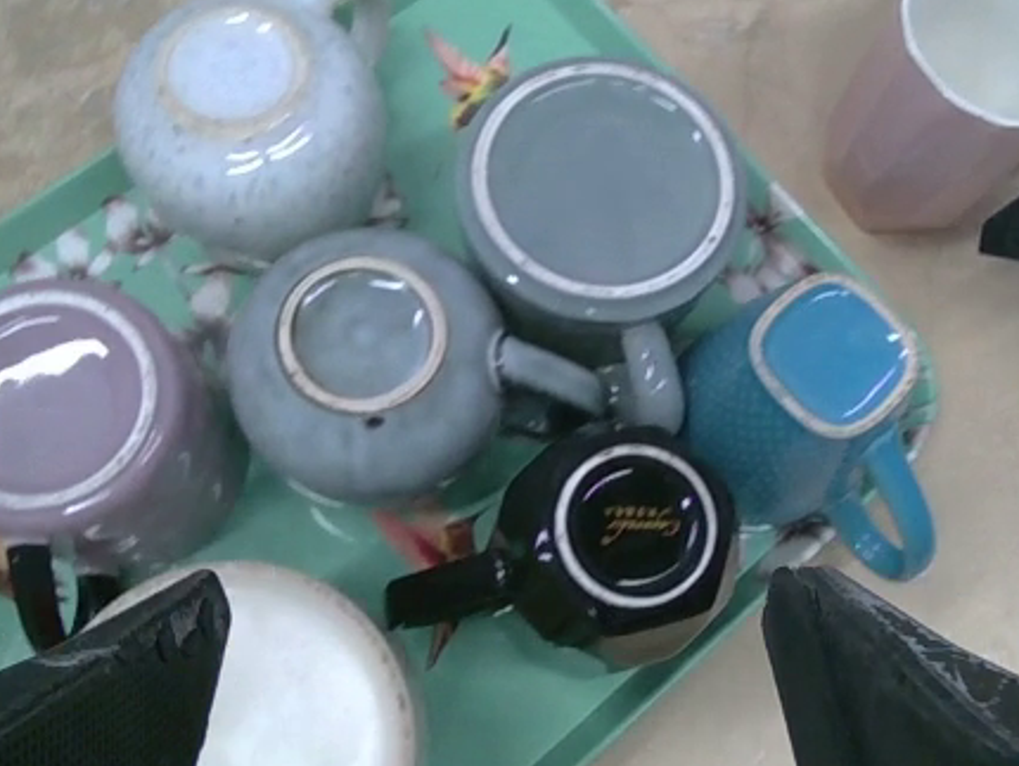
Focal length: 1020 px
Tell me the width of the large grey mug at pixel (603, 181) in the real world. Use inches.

3.6 inches

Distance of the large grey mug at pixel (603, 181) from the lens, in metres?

0.353 metres

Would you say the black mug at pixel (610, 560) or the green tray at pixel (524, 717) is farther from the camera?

The green tray

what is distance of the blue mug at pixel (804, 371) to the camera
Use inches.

12.5 inches

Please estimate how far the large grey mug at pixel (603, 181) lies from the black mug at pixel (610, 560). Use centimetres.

13.7 centimetres

